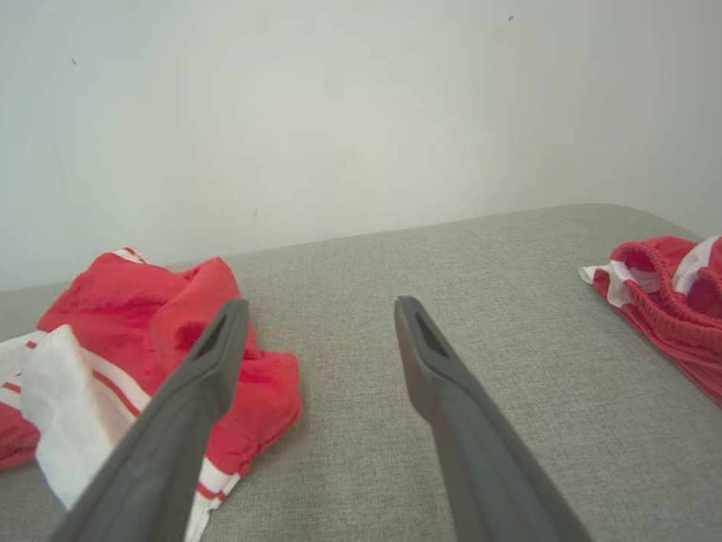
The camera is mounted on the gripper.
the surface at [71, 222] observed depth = 0.578 meters
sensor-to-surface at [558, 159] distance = 0.583 meters
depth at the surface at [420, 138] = 0.561 meters
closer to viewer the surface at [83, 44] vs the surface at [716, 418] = the surface at [716, 418]
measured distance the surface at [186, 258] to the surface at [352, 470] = 0.540 meters
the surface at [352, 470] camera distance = 0.176 meters
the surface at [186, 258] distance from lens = 0.612 meters
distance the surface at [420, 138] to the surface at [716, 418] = 0.471 meters
